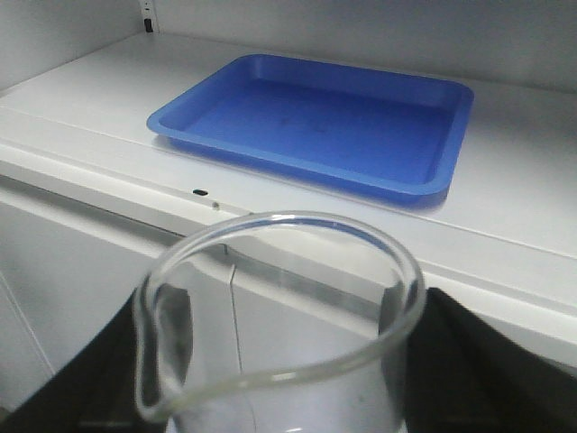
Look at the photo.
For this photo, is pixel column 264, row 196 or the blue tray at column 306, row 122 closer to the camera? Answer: pixel column 264, row 196
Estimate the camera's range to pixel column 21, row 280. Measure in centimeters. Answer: 64.6cm
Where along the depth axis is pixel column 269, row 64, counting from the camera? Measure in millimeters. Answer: 656mm
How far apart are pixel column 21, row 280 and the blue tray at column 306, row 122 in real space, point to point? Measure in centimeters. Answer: 46.8cm
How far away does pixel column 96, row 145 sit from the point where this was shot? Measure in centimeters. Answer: 51.2cm
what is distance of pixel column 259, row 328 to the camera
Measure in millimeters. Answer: 413mm
